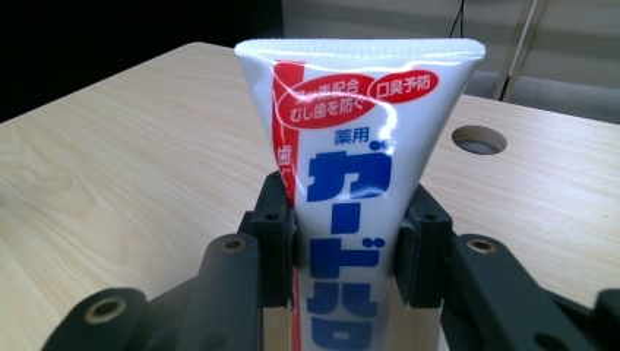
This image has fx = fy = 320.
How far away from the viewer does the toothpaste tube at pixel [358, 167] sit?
3.1 inches
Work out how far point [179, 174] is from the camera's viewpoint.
12.4 inches
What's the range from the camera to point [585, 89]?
44.6 inches
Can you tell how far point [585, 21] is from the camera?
40.2 inches
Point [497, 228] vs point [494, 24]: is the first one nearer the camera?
yep
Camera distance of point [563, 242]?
8.6 inches
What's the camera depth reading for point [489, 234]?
9.0 inches
